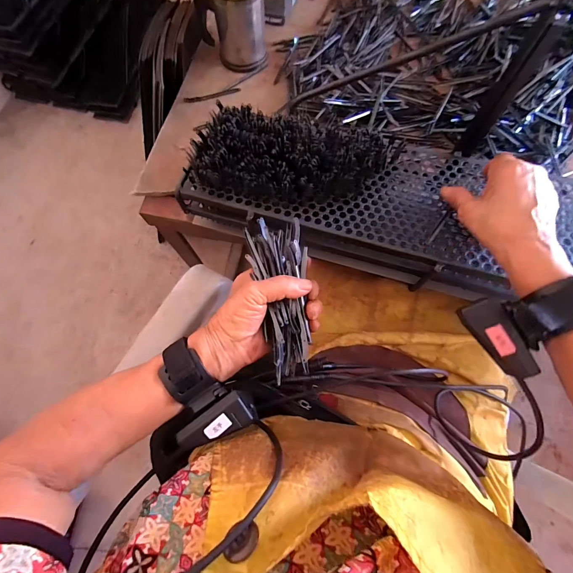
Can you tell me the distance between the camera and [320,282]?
1.483 ft

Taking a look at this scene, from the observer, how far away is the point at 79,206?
3.482 feet

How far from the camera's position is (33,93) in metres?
1.104

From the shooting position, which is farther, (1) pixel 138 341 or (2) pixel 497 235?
(1) pixel 138 341

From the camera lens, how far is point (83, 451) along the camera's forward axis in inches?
9.49

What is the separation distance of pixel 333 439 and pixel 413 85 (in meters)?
0.537

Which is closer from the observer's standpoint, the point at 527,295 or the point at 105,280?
the point at 527,295

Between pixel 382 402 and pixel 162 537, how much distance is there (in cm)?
22.8

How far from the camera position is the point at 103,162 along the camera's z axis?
3.631 ft

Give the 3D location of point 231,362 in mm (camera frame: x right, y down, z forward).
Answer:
(-50, 68, 285)

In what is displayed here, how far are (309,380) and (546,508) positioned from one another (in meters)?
0.315

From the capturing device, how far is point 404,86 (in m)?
0.511

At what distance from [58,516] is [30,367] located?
916mm

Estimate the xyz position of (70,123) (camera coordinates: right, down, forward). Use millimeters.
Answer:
(-815, -614, 1137)

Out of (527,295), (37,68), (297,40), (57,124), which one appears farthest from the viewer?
(57,124)

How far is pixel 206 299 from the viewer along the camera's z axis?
0.349 m

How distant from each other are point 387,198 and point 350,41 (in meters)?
0.371

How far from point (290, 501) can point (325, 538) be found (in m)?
0.034

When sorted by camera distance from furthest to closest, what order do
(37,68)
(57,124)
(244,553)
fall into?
(57,124), (37,68), (244,553)

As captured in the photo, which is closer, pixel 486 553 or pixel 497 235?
pixel 486 553

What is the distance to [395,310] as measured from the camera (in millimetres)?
446

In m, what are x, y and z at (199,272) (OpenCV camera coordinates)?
(-0.101, -0.017, 0.358)

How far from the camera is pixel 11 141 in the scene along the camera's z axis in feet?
3.702
